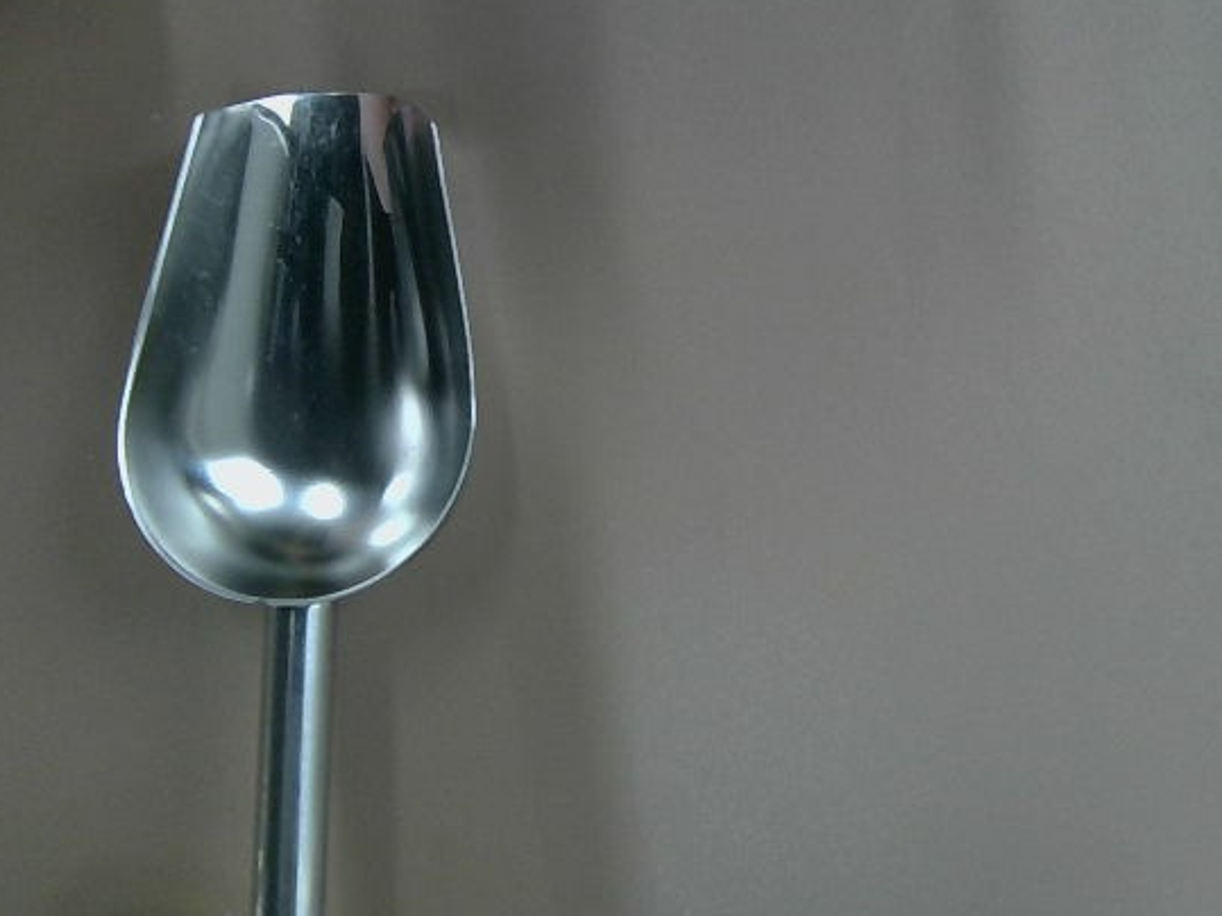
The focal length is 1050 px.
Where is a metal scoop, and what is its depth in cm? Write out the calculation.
Location: (295, 427)
Edges: (119, 463), (434, 529)
Size in the image = √((434 − 119)² + (529 − 463)²) = 322 px
Physical size ≈ 8.8 cm
Depth = focal length × physical size ÷ size in the image = 1050 × 8.8 ÷ 322 = 28.7 cm
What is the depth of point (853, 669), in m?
0.328
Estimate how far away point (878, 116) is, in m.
0.315
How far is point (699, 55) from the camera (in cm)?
31.5
